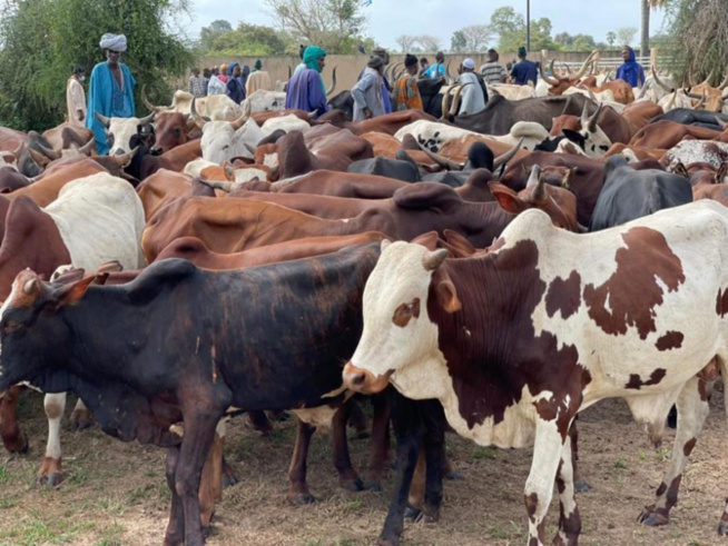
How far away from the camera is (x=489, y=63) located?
20.8 m

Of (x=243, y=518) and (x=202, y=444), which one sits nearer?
(x=202, y=444)

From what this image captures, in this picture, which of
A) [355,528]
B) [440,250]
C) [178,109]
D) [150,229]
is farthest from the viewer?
[178,109]

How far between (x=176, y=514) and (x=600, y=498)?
6.80ft

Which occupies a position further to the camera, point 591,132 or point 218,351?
point 591,132

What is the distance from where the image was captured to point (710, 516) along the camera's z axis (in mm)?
5281

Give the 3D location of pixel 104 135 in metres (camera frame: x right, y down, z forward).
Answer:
(-2.61, -1.39, 11.37)

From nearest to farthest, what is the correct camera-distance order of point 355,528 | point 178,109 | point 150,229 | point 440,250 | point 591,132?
point 440,250
point 355,528
point 150,229
point 591,132
point 178,109

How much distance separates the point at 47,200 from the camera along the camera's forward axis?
764 centimetres

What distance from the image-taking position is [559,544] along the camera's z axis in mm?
4750

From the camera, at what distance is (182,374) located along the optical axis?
4.55m

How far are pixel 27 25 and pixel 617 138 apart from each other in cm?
1207

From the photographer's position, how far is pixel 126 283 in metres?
5.05

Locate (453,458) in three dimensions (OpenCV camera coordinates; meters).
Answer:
(0.48, 0.99, 6.03)

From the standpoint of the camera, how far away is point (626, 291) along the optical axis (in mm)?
4602

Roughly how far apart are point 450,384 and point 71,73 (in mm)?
13689

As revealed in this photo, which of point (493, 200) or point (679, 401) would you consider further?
point (493, 200)

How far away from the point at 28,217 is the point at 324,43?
113 ft

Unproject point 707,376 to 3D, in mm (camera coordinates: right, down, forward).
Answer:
(1582, 477, 5211)

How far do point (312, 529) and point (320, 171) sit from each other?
295cm

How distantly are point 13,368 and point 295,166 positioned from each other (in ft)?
13.4

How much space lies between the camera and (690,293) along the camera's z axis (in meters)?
4.75

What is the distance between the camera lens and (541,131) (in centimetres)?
1107
